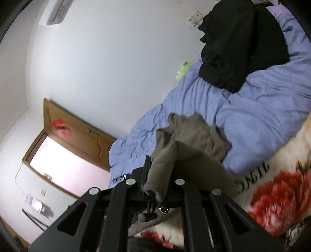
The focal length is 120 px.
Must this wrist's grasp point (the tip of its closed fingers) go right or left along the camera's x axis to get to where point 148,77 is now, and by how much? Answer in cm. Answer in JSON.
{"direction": "left", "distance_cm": 7.5}

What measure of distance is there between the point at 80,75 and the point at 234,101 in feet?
4.532

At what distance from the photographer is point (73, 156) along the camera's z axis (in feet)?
6.062

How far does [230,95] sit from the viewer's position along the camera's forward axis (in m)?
0.394

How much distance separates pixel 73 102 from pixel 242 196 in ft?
5.765

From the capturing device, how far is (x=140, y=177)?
0.288 feet

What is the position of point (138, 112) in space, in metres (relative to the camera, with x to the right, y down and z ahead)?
(-0.201, -0.192, 1.322)

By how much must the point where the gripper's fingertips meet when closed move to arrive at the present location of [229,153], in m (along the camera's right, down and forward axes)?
(0.206, 0.034, 0.158)

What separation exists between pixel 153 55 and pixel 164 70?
168 millimetres

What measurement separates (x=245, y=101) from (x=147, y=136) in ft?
2.328

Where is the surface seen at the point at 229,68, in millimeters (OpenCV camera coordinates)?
(239, -199, 298)

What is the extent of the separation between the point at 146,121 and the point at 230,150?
70.6cm

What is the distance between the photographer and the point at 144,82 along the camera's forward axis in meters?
1.073

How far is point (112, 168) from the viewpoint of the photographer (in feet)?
3.851

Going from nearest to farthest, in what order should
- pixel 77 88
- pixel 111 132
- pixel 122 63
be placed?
pixel 122 63 < pixel 77 88 < pixel 111 132

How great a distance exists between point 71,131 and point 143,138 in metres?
1.281

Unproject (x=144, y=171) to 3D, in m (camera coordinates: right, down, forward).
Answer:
(-0.009, 0.034, 0.091)

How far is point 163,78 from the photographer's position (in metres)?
1.031

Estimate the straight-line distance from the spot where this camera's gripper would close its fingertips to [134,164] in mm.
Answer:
820

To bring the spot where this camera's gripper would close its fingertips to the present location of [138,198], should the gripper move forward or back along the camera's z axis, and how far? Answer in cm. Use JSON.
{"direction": "back", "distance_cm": 6.2}

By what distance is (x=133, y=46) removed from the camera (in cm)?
83.8

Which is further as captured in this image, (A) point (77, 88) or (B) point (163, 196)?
(A) point (77, 88)

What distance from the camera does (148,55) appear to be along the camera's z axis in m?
0.892

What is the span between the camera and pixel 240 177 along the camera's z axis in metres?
0.258

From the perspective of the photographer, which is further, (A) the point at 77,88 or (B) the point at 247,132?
(A) the point at 77,88

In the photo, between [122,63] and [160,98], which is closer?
[122,63]

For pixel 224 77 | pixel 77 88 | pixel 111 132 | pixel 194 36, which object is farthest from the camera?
pixel 111 132
